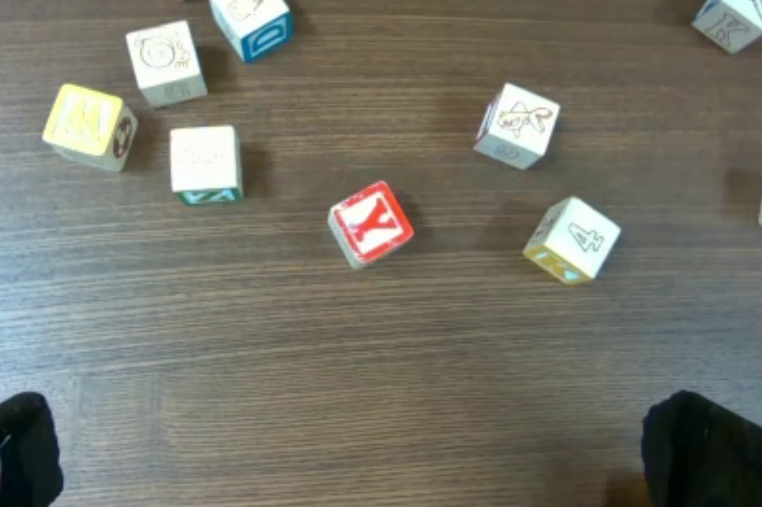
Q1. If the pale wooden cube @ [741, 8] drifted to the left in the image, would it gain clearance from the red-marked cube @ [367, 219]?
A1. no

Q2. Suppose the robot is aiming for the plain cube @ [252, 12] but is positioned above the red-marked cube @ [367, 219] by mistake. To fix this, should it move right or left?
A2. left

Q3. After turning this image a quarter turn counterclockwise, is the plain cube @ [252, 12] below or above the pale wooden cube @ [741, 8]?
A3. below

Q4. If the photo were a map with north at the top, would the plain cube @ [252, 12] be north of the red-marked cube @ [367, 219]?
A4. yes

